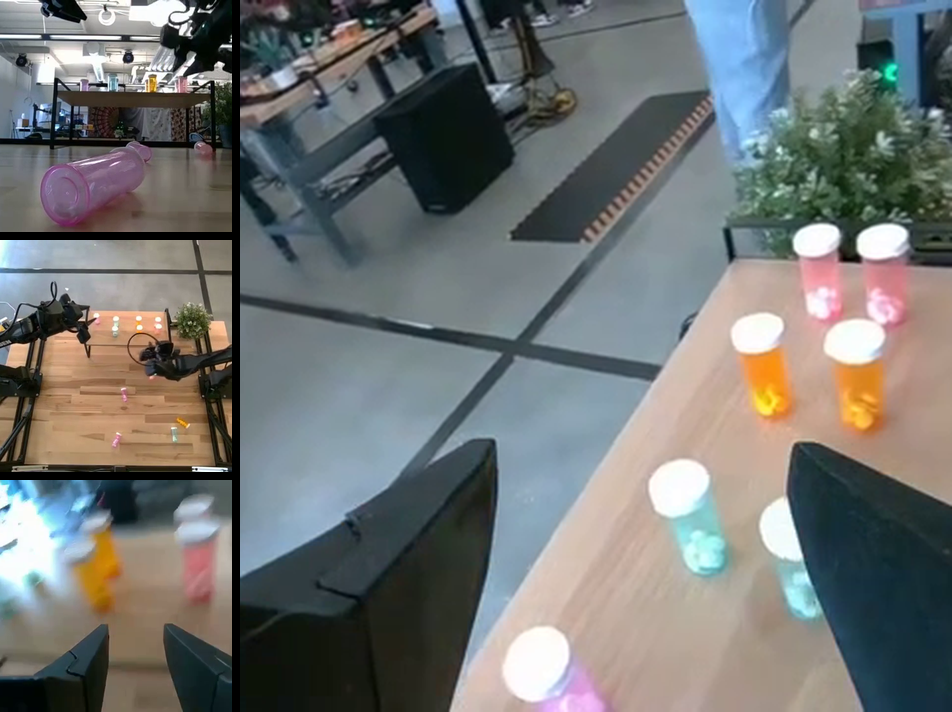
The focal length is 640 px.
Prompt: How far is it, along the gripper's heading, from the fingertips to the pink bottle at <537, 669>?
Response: 9.3 cm

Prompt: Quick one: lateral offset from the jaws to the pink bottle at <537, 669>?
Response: Left 3.4 cm

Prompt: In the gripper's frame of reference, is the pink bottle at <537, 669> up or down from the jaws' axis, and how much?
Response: Down 13.9 cm

